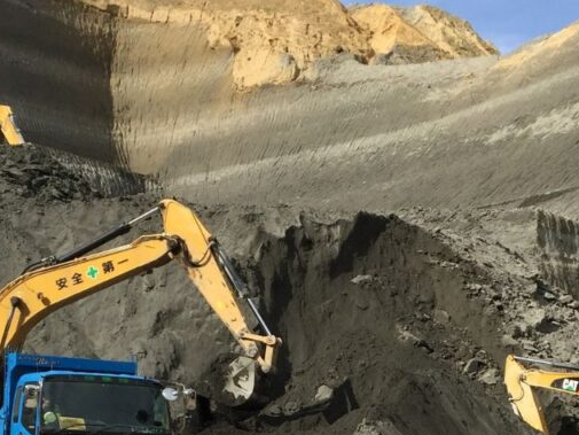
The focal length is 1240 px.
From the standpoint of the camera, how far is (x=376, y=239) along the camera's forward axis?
2337 centimetres

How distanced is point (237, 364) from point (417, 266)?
5.19m

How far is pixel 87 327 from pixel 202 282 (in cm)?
568

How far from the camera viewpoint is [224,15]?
4785 cm

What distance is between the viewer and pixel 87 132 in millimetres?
45769

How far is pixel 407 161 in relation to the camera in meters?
37.7

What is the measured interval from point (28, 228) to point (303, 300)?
5.33 meters

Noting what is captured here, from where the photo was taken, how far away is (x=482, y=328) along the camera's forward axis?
22882 mm

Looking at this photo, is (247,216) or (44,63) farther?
(44,63)

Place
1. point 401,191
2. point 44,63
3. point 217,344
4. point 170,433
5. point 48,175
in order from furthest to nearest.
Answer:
point 44,63 > point 401,191 > point 48,175 > point 217,344 > point 170,433

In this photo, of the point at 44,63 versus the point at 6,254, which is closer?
the point at 6,254

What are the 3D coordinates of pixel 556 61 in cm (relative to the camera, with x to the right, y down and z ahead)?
(792, -463, 3663)

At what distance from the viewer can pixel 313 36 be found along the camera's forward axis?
46.9m

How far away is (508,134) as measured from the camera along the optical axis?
35307 mm

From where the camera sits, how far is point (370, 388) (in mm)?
17291

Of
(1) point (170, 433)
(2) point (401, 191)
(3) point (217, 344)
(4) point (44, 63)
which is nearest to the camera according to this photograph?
(1) point (170, 433)

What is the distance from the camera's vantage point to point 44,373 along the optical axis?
12896mm

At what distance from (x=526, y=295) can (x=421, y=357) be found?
15.5 ft

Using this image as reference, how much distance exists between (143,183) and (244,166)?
379 centimetres

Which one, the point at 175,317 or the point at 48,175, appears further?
the point at 48,175

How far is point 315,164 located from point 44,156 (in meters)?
15.7

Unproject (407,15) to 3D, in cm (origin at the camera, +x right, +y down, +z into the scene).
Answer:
(498, -850, 5236)

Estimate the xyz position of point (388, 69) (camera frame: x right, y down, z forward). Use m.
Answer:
(3.40, -5.09, 42.77)
